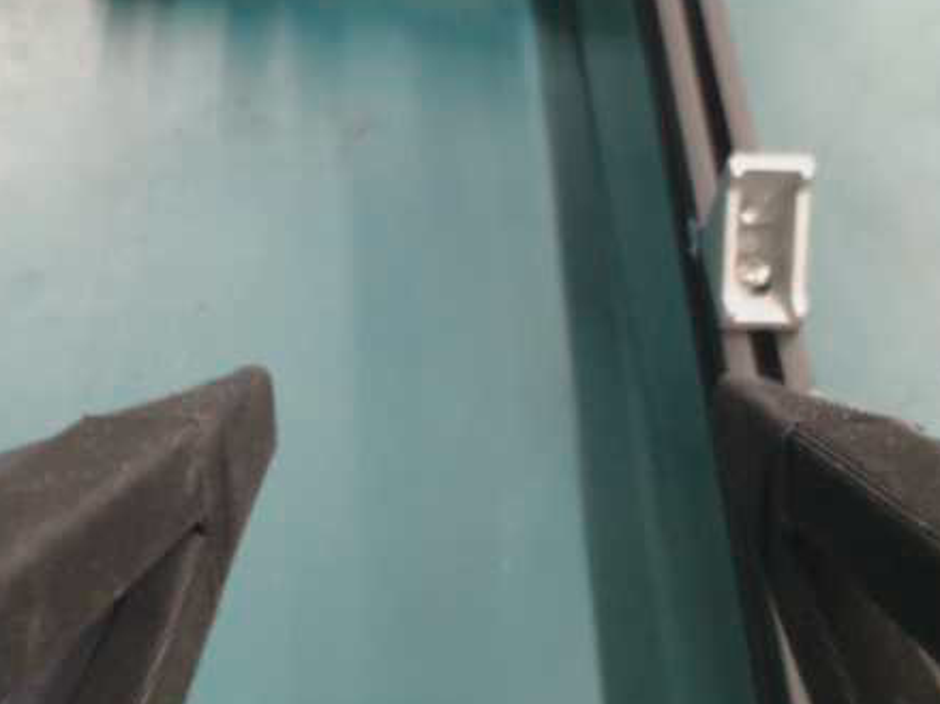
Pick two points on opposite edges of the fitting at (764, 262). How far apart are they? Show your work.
Physical size ≈ 3.9 cm
Opposite edges: (761, 329), (770, 152)
Size in pixels = √((770 − 761)² + (329 − 152)²) = 177 px
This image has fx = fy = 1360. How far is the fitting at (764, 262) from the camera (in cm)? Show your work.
Distance from the camera = focal length × physical size / size in pixels = 1360 × 3.9 / 177 = 30.0 cm
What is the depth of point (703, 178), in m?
0.33
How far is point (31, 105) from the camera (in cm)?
37.4
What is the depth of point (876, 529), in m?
0.11
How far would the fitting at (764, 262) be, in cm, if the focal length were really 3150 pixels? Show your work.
Distance from the camera = focal length × physical size / size in pixels = 3150 × 3.9 / 177 = 69.4 cm
